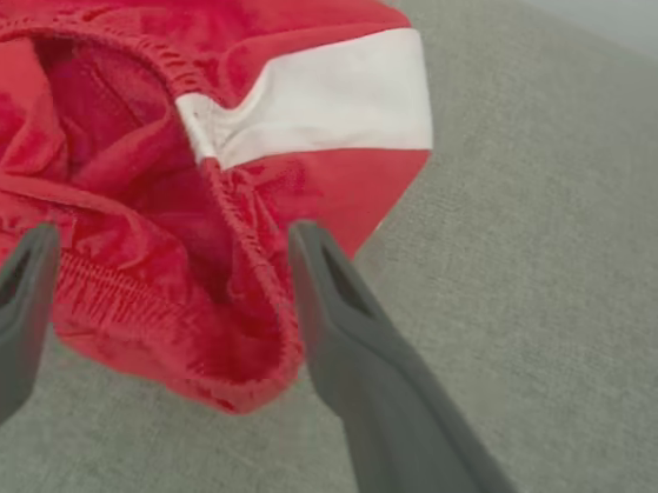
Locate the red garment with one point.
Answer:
(120, 152)

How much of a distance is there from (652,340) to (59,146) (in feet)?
0.771

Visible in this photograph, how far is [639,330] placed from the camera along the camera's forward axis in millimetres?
261

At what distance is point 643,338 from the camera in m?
0.259

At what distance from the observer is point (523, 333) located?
240 mm

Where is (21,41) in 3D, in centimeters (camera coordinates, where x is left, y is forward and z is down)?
(9.5, 16.1, -6.5)

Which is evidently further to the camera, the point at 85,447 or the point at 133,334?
the point at 85,447

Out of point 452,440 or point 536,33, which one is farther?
point 536,33

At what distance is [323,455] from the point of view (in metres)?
0.192

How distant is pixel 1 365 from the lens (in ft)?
0.240

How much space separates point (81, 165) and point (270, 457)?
111mm

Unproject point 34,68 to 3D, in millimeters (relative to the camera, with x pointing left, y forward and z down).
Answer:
(90, 160, -56)

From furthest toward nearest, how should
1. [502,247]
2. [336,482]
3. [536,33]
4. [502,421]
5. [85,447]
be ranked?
[536,33]
[502,247]
[502,421]
[336,482]
[85,447]

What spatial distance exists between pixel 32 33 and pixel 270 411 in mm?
146

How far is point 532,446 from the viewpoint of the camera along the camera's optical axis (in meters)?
0.219

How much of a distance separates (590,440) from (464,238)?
3.26 inches

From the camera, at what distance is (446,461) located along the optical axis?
72mm

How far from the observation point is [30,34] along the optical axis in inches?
6.38
